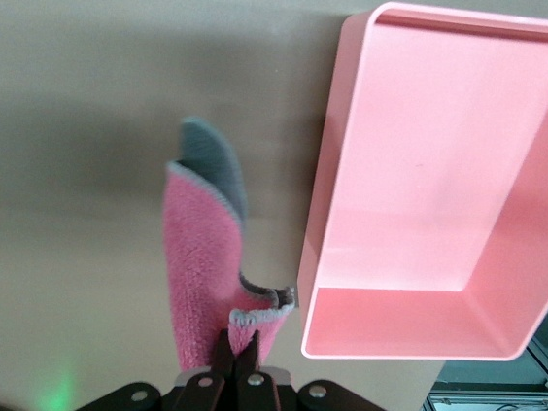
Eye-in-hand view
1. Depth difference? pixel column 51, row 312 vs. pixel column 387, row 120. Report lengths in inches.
3.3 inches
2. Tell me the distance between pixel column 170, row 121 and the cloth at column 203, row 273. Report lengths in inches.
9.1 inches
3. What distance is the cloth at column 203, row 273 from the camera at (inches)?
6.5 inches
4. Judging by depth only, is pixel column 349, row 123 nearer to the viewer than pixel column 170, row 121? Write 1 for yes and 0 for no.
1
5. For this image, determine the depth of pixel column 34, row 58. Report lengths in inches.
12.6 inches
